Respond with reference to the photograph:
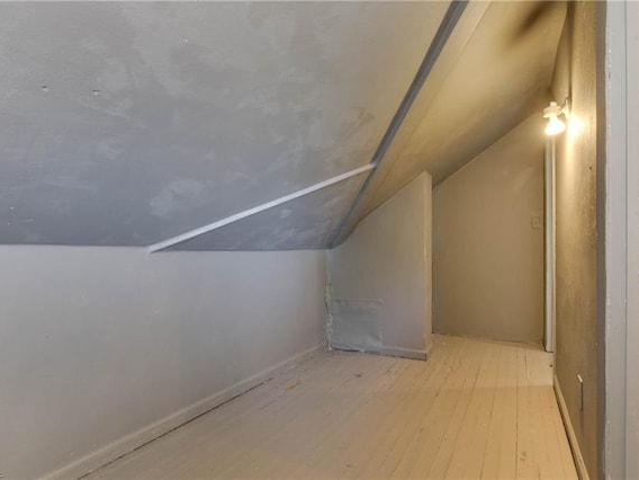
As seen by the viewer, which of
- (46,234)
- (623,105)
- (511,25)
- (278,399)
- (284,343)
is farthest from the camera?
(284,343)

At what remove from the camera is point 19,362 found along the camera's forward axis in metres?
1.41

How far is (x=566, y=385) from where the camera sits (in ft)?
6.61

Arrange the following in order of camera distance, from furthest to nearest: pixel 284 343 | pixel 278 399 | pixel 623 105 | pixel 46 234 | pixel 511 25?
pixel 284 343
pixel 278 399
pixel 511 25
pixel 46 234
pixel 623 105

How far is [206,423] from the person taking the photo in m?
2.06

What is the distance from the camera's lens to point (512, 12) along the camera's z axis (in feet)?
5.97

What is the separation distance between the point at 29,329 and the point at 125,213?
0.54 m

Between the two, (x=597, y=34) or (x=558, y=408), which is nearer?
(x=597, y=34)

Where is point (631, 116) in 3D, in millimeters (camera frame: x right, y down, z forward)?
(877, -346, 1081)

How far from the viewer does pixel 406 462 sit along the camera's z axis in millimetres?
1689

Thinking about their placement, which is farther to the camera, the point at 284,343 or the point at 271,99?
the point at 284,343

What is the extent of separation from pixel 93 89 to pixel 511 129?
3590 millimetres

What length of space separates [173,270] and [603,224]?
1821 mm

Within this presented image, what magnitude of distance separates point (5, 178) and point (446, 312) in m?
3.74

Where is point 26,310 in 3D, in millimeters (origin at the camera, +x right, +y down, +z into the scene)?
(-1071, 257, 1425)

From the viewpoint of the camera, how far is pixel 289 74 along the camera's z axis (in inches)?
53.6

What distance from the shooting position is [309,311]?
3.29 meters

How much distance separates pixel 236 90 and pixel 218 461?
1532mm

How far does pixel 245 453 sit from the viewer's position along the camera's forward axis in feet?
5.81

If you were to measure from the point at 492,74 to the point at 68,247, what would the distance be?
2.36 metres

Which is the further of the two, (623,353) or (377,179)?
(377,179)

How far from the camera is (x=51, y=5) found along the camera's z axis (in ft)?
2.67

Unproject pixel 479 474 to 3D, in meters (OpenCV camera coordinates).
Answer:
(0.66, 0.97, 1.59)
